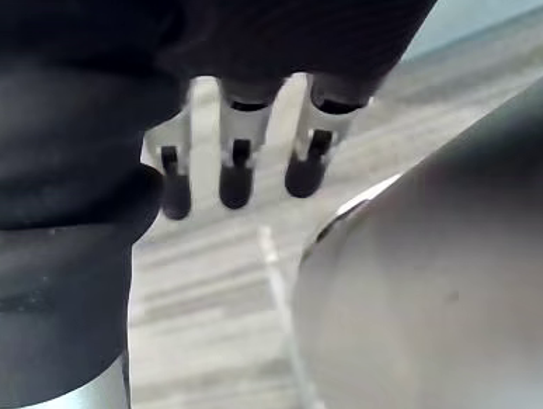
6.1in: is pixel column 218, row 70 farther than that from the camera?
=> No
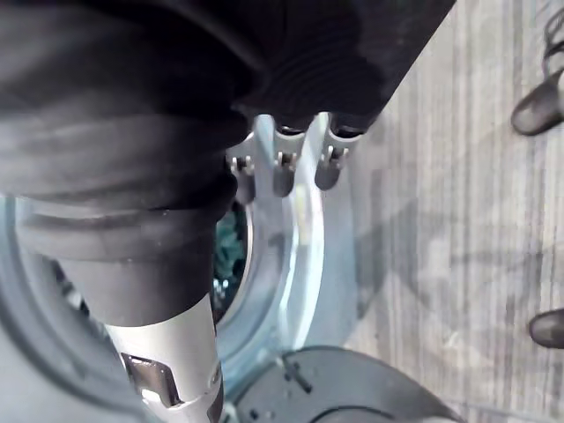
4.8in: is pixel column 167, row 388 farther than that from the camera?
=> No
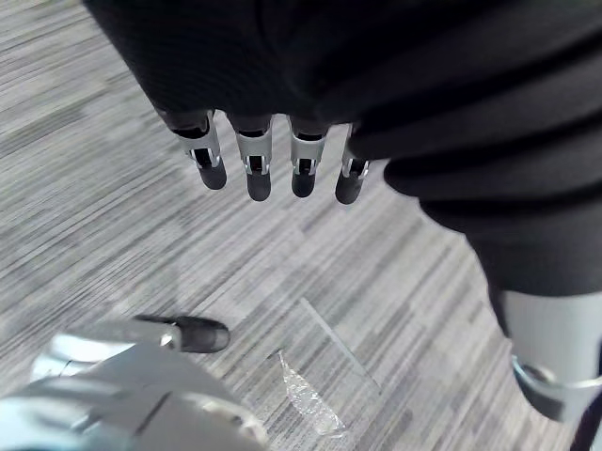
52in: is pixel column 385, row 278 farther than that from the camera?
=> No
